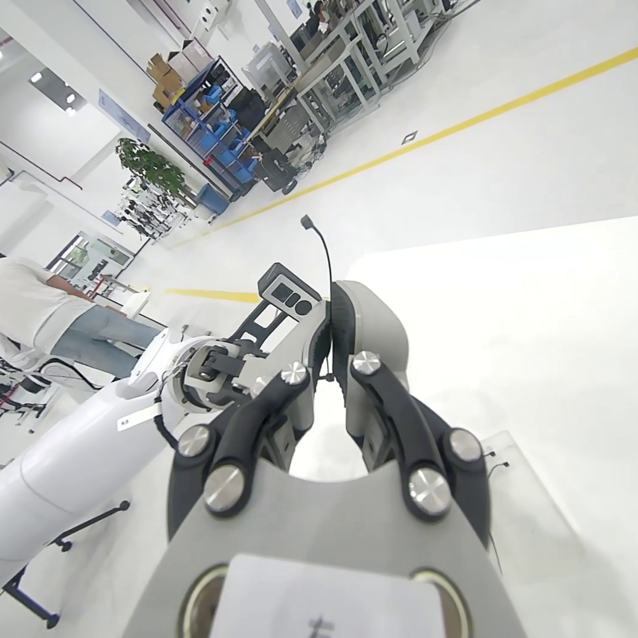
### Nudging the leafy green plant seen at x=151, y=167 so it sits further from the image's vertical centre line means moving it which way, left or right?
Left.

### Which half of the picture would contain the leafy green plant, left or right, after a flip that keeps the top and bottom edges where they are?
Right.

